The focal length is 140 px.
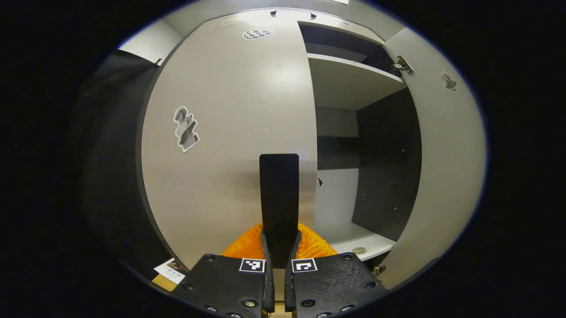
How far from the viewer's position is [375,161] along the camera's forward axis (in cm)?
34.5

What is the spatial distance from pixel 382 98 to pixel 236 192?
42.7 centimetres

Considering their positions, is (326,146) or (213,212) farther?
(326,146)

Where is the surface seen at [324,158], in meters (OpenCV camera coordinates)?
(0.148, -0.010, 0.462)

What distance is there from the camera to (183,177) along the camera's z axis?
0.147 m

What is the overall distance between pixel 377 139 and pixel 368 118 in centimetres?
9.0

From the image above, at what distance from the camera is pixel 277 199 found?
0.103 metres

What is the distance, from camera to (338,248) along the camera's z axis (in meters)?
0.260

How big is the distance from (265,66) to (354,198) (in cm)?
52.6

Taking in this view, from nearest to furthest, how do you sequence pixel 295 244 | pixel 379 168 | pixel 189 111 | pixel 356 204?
pixel 295 244 → pixel 189 111 → pixel 379 168 → pixel 356 204

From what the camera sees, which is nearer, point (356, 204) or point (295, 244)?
point (295, 244)

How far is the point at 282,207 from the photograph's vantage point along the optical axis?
0.338ft

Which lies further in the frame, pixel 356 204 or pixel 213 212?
pixel 356 204

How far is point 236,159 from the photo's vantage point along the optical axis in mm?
153

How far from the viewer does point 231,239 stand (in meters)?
0.158

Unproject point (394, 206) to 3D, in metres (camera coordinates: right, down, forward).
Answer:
(0.277, 0.125, 0.245)

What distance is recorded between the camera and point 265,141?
155 millimetres

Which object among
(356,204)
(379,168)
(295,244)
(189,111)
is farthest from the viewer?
(356,204)

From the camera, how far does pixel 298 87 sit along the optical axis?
0.158 meters

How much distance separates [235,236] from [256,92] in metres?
0.210

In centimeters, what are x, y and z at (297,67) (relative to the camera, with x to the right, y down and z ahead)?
(2.4, -14.8, 15.6)

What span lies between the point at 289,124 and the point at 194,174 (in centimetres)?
13.2

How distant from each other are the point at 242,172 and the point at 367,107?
0.439m
